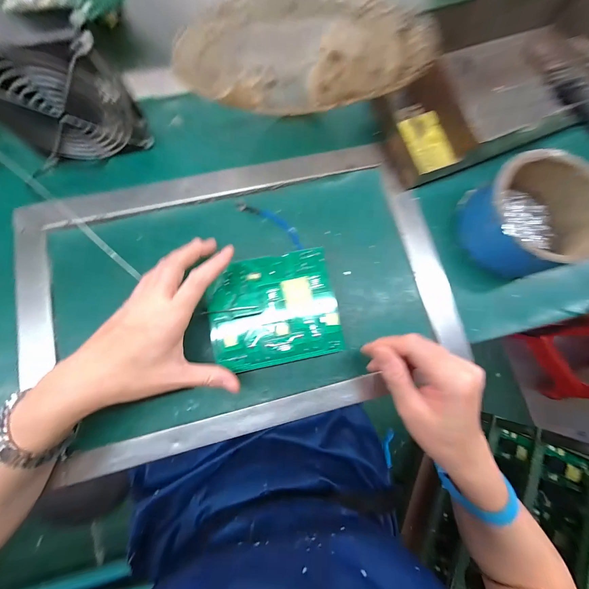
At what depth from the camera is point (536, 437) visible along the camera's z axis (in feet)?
1.86

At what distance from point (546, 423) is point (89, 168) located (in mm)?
1510

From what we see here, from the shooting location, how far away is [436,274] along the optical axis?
0.30 metres

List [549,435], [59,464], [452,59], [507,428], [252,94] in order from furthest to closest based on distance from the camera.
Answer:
[507,428] → [549,435] → [452,59] → [252,94] → [59,464]

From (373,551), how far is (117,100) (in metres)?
0.47

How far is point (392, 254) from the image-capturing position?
31.1 centimetres

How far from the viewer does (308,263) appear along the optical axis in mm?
284

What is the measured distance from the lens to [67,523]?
3.869 feet

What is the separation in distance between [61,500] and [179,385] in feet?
5.20

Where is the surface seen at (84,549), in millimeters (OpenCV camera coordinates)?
(-968, 1175, 1200)

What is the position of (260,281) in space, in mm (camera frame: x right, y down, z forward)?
(-37, -14, 278)

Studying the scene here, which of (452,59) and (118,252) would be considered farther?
(452,59)

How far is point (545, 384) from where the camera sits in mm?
973

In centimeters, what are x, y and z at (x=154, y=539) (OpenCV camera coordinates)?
(-19.2, 33.6, 35.7)

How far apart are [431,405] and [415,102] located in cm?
35.0

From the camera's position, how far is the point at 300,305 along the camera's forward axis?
0.28m

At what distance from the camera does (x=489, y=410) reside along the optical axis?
114.4 cm

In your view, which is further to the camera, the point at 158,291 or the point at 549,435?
the point at 549,435

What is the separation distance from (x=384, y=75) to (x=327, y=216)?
14.7 cm

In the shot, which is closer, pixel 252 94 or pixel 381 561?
pixel 381 561

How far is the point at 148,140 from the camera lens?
312 millimetres

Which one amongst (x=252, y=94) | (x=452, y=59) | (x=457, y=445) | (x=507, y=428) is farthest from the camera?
(x=507, y=428)

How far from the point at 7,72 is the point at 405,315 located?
428 mm
